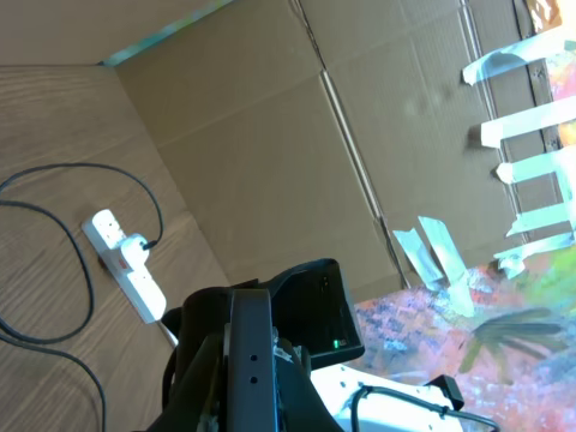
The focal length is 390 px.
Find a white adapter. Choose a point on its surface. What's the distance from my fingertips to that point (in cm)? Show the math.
Where the fingertips would meet: at (250, 354), depth ≈ 9.5 cm
White adapter: at (118, 247), depth ≈ 60.8 cm
Forward = object depth - fingertip depth = 60.8 - 9.5 = 51.3 cm
Right of the fingertips ≈ -21.1 cm
Down from the fingertips ≈ 1.5 cm
Total distance = √(forward² + right² + down²) = √(51.3² + (-21.1)² + 1.5²) = 55.5 cm
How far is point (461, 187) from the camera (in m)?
0.916
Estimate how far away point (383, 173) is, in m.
0.925
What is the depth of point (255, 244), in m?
1.031
